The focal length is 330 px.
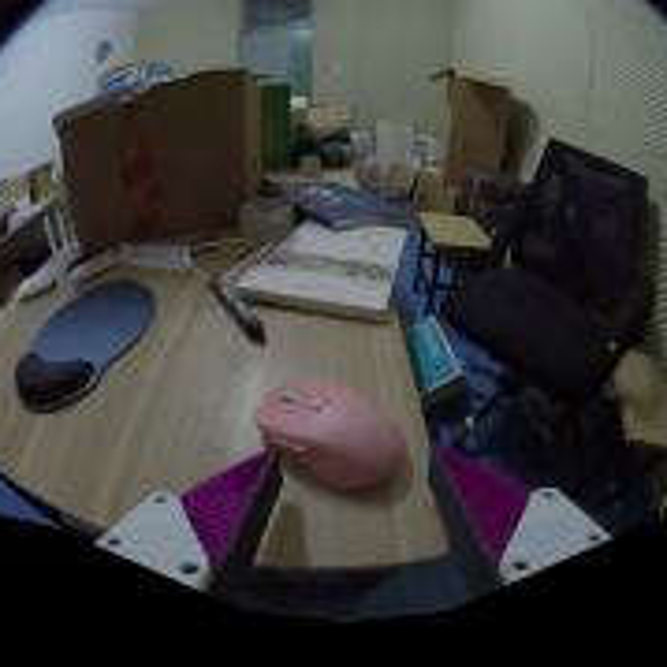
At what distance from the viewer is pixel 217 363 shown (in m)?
0.296

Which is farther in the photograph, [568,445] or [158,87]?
[568,445]

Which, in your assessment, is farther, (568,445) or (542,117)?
(542,117)

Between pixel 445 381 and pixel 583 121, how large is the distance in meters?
1.460

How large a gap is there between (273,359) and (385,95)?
12.065 ft

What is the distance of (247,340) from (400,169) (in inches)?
106.99

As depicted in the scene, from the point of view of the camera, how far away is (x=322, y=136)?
107.5 centimetres

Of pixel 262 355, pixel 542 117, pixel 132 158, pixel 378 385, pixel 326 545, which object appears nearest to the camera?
pixel 326 545

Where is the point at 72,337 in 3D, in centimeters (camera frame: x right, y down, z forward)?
(-34.0, 0.7, 31.9)

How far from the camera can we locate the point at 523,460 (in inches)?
36.44

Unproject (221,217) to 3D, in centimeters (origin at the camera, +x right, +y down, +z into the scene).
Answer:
(-21.3, -21.7, 56.5)

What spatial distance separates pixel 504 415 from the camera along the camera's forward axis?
1086 millimetres

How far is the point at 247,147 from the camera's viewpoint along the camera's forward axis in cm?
50.1

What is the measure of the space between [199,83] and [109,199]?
11.08 inches

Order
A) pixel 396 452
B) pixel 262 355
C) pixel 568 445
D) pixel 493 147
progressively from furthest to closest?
pixel 493 147
pixel 568 445
pixel 262 355
pixel 396 452

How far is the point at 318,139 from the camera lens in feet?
3.403

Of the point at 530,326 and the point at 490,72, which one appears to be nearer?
the point at 530,326

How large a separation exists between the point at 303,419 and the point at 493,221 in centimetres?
160.1

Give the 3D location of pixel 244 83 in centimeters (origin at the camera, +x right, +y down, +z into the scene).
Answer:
(-15.8, -42.2, 41.5)

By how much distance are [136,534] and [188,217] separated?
23.55 inches

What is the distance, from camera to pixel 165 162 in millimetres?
471

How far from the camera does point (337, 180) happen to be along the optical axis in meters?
0.875

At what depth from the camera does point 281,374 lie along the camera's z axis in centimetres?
28.6
